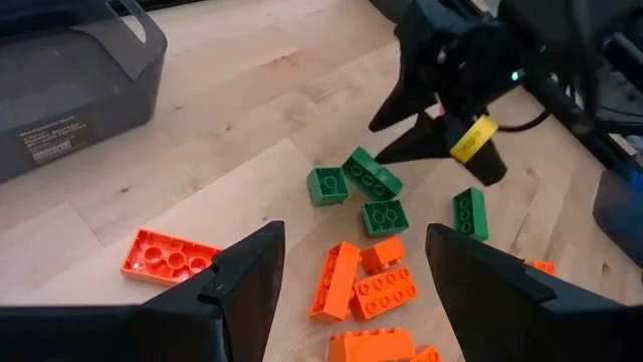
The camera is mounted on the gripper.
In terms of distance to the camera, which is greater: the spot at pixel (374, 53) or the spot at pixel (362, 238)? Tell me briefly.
The spot at pixel (374, 53) lies farther out.
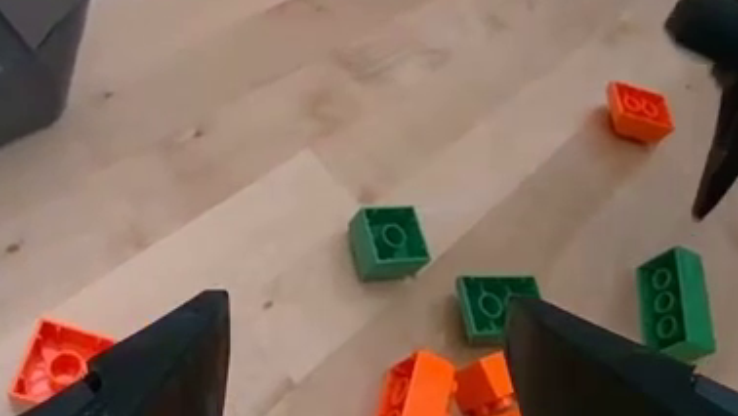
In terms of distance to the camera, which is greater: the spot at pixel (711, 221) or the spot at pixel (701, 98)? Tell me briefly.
The spot at pixel (701, 98) lies farther out.
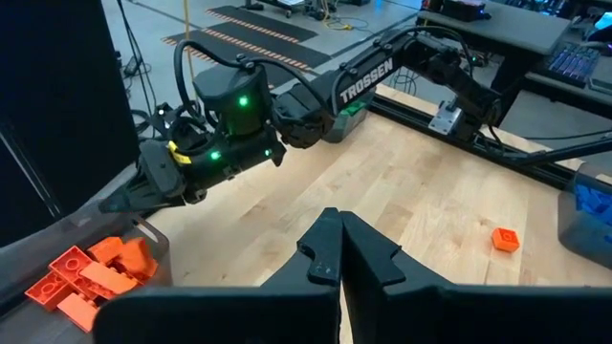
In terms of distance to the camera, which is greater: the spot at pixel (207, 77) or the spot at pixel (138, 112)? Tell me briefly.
The spot at pixel (138, 112) lies farther out.
